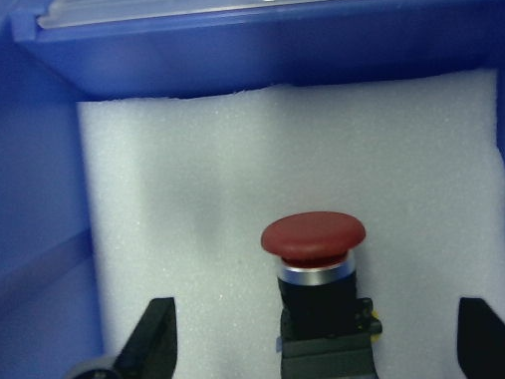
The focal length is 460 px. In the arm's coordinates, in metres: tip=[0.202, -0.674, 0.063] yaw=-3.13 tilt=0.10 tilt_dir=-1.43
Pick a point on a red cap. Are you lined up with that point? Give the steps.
Red cap: at (317, 238)
Where the gripper would land: (321, 304)
Offset right in the image ≈ -0.002 m
Offset up in the image ≈ 0.024 m
Image right, in the arm's axes = (cos(yaw), sin(yaw)) = (cos(-3.13), sin(-3.13)) = (-1.000, -0.012)
Image up, in the arm's axes = (-sin(yaw), cos(yaw)) = (0.012, -1.000)
Move = offset right × image right + offset up × image up = -0.002 × (-1.000, -0.012) + 0.024 × (0.012, -1.000) = (0.002, -0.024) m
Goal = tip + move = (0.202, -0.674) + (0.002, -0.024) = (0.204, -0.698) m
Distance to move = √(0.002² + (-0.024)²) = 0.024 m
Lined up (within 0.02 m)? 0.024 ≥ 0.02, so no
